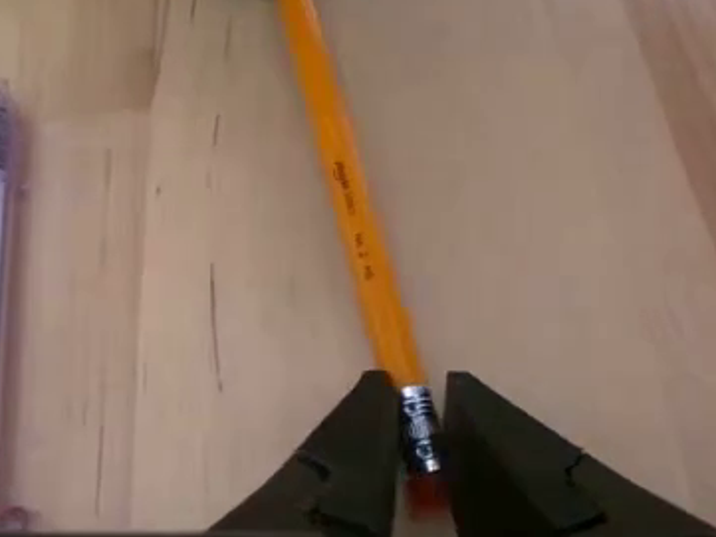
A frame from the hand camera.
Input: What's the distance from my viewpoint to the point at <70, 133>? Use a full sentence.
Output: As far as I can tell, the point at <70, 133> is 0.137 m from the camera.
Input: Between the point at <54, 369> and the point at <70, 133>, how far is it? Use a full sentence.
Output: From the point at <70, 133> to the point at <54, 369> it is 0.053 m.
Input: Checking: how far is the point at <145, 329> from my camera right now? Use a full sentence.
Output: The z-distance from the camera to the point at <145, 329> is 0.116 m.
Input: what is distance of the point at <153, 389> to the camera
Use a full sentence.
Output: The point at <153, 389> lies at roughly 0.111 m from the camera.
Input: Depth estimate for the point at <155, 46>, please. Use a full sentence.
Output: As far as I can tell, the point at <155, 46> is 0.148 m from the camera.
